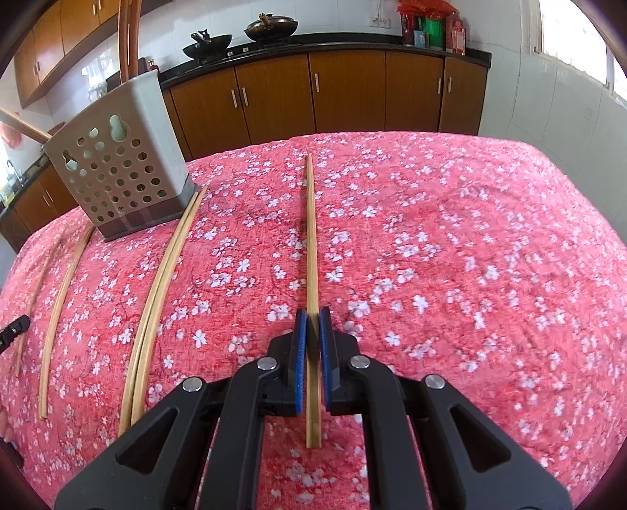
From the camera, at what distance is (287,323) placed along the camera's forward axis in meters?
0.13

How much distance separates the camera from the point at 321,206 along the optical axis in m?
0.20

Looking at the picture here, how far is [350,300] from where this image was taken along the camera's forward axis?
0.14 meters

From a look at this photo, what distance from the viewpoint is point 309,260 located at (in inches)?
6.06

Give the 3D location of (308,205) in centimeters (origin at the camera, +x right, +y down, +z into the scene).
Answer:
(-0.3, -4.0, 19.4)

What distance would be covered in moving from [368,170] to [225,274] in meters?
0.17

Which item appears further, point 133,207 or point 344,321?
point 133,207

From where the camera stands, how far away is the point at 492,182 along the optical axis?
211 millimetres

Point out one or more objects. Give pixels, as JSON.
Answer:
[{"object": "white tiled wall", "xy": [549, 98]}]

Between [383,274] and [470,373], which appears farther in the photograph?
[383,274]

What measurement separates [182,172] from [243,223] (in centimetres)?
9.2

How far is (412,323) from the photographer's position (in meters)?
0.12

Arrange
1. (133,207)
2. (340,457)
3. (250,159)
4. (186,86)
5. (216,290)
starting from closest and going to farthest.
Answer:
(340,457) < (216,290) < (133,207) < (250,159) < (186,86)

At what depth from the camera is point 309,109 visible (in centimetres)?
113.8

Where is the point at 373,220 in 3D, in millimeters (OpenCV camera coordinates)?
(46, -26, 180)

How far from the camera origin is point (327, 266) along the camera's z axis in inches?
6.04

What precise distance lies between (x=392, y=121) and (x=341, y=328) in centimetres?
144.5

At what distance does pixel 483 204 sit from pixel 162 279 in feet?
0.93
